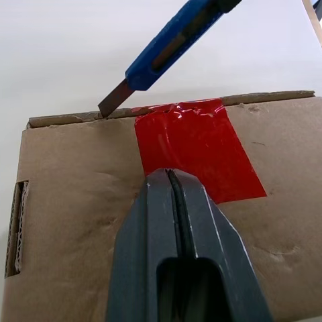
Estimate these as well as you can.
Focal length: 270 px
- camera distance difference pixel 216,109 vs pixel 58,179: 3.1 cm
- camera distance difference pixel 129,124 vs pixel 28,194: 2.1 cm
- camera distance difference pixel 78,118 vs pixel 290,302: 3.2 cm
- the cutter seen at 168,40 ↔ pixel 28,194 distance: 7.6 cm
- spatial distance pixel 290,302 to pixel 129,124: 8.7 cm
